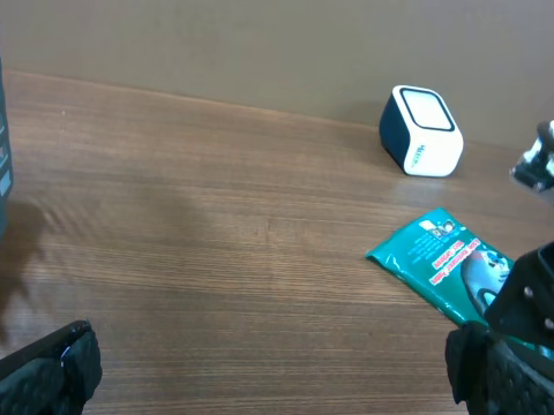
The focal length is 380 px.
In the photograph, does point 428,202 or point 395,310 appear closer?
point 395,310

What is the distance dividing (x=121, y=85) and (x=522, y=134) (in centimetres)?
70.7

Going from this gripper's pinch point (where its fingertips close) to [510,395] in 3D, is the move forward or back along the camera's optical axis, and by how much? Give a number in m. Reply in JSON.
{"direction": "back", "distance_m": 0.020}

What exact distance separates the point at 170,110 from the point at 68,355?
1.646 feet

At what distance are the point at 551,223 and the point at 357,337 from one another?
389 millimetres

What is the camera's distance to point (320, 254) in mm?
364

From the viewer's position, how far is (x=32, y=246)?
0.302 meters

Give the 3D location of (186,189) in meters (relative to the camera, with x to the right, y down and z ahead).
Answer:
(-0.097, -0.019, 0.402)

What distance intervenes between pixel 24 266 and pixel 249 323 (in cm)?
17.8

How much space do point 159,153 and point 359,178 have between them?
25.5 centimetres

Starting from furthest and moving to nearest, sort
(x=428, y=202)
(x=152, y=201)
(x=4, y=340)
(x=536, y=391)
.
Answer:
(x=428, y=202) → (x=152, y=201) → (x=4, y=340) → (x=536, y=391)

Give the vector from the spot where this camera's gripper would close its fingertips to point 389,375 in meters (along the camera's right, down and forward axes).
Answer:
(0.083, 0.090, 0.179)

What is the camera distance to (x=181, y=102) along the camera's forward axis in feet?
1.870

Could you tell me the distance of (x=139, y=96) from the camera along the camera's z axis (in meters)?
0.555

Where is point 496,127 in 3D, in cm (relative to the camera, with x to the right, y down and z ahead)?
(40.2, -14.7, 67.8)

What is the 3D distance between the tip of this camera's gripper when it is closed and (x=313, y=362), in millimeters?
193

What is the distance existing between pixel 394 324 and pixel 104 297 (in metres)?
0.231

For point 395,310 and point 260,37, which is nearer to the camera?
point 395,310

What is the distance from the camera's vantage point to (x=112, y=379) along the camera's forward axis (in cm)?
23.2

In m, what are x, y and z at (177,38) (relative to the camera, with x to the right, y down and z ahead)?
(-0.144, -0.243, 0.538)

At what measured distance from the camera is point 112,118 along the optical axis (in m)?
0.490

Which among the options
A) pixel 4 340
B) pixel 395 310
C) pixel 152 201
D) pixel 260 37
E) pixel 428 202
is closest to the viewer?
pixel 4 340

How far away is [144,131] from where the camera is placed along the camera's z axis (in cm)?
47.8

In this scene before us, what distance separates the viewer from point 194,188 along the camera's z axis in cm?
40.7

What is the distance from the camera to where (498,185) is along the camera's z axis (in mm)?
569

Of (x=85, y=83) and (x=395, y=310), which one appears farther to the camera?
(x=85, y=83)

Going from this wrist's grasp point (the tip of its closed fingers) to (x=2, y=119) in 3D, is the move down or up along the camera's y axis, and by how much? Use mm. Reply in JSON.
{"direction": "up", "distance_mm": 102}
